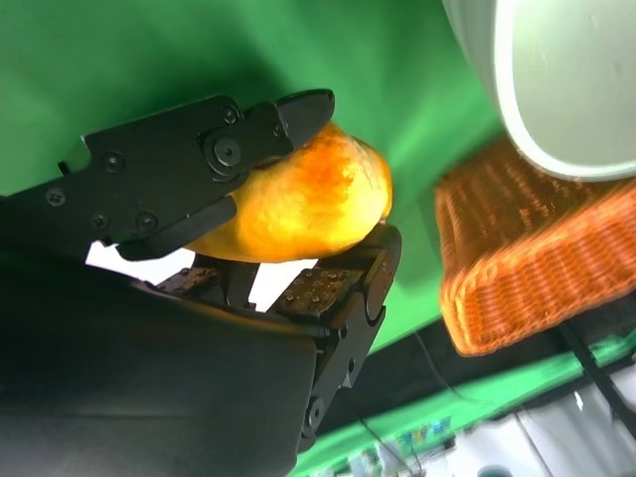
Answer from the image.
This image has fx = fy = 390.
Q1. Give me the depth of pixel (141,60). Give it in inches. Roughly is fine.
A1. 5 in.

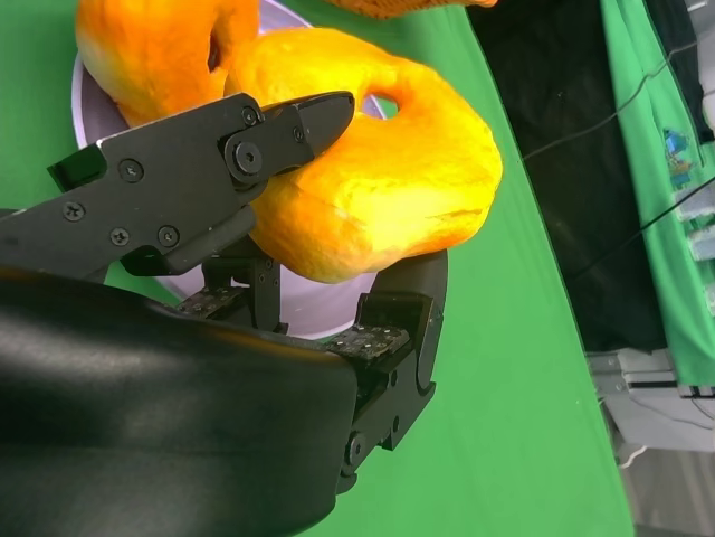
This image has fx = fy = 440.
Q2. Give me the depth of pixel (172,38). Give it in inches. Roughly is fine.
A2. 6 in.

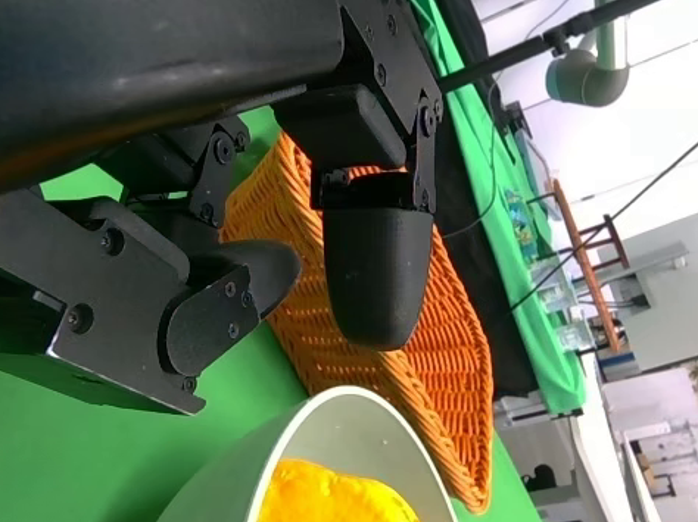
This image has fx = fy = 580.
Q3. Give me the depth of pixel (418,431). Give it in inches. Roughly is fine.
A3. 14 in.

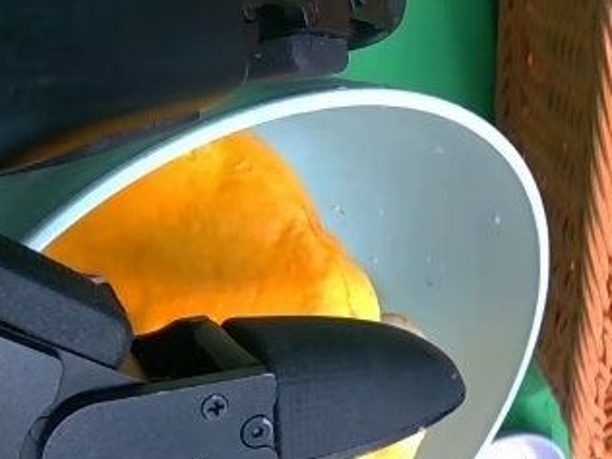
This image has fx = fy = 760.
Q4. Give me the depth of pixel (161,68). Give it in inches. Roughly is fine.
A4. 4 in.

